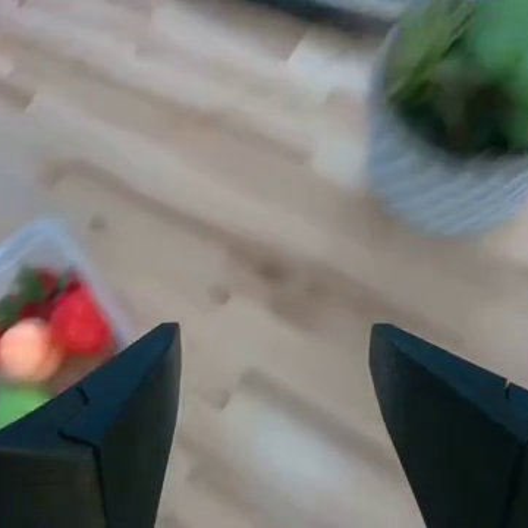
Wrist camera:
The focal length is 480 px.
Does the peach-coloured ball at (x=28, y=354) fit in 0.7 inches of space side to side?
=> No
